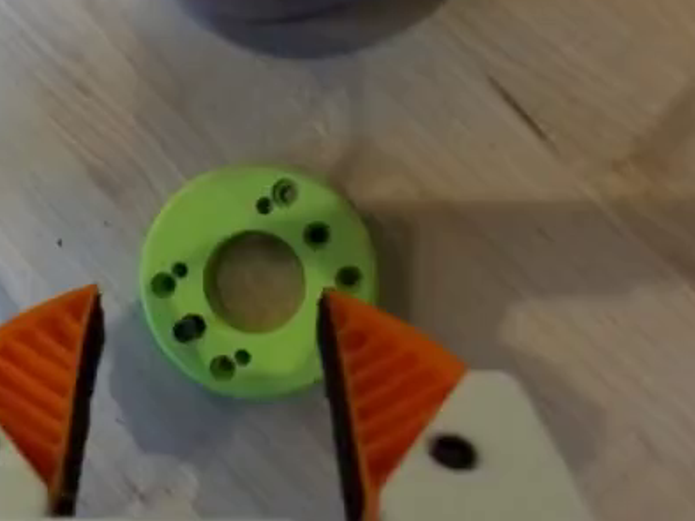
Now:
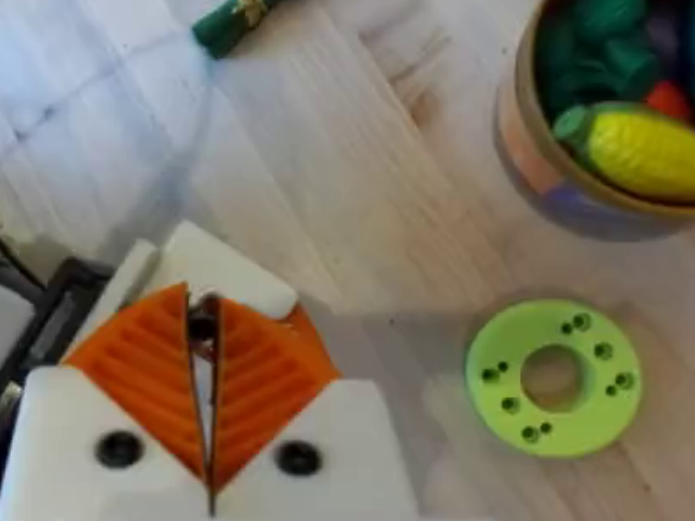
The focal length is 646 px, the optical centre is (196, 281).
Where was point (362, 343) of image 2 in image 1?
[27, 279]
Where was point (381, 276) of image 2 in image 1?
[33, 179]
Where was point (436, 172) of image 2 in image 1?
[74, 8]
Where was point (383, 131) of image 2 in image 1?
out of view
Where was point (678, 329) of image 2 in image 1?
[444, 168]
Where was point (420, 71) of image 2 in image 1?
out of view
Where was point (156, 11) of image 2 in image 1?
out of view
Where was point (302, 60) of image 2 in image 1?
out of view
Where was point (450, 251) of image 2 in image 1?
[114, 122]
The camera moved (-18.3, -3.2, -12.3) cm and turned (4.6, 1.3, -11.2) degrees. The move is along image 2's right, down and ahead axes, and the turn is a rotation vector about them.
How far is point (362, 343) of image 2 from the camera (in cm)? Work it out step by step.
In image 1: (27, 279)
Lens distortion: small
Corrected for the turn = (27, 279) rotated by (-4.6, -1.3, 11.2) degrees = (10, 296)
Shift in x = 10 − 362 = -352 px
Pixels from centre = 10 − 196 = -186 px
Depth = (focal length × move right − pixels from centre × move ahead) ÷ shift = (646 × (-18.3) − (-186) × (-12.3)) ÷ (-352) = (-11821.8 − 2287.8) ÷ (-352) = -14109.6 ÷ (-352) = 40.1 cm
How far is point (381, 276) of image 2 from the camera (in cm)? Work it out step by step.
In image 1: (33, 179)
Lens distortion: small
Corrected for the turn = (33, 179) rotated by (-4.6, -1.3, 11.2) degrees = (37, 200)
Shift in x = 37 − 381 = -344 px
Pixels from centre = 37 − 196 = -159 px
Depth = (focal length × move right − pixels from centre × move ahead) ÷ shift = (646 × (-18.3) − (-159) × (-12.3)) ÷ (-344) = (-11821.8 − 1955.7) ÷ (-344) = -13777.5 ÷ (-344) = 40.1 cm
